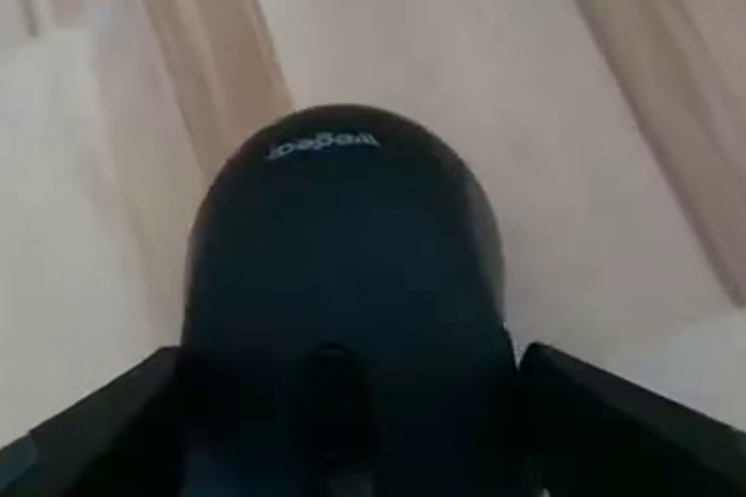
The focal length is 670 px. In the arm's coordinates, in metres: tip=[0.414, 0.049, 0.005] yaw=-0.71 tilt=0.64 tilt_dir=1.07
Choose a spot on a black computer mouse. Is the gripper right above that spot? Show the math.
Black computer mouse: at (348, 348)
Where the gripper would land: (362, 378)
Gap right in the picture ≈ -0.001 m
Gap up in the picture ≈ 0.002 m
Picture right, in the arm's axes = (cos(yaw), sin(yaw)) = (cos(-0.71), sin(-0.71)) = (0.758, -0.652)
Picture up, in the arm's axes = (-sin(yaw), cos(yaw)) = (0.652, 0.758)
Move = gap right × picture right + gap up × picture up = -0.001 × (0.758, -0.652) + 0.002 × (0.652, 0.758) = (0.001, 0.002) m
Target = tip + move = (0.414, 0.049) + (0.001, 0.002) = (0.415, 0.051) m
Distance to move = √(0.001² + 0.002²) = 0.002 m
Lined up (within 0.02 m)? 0.002 < 0.02, so yes
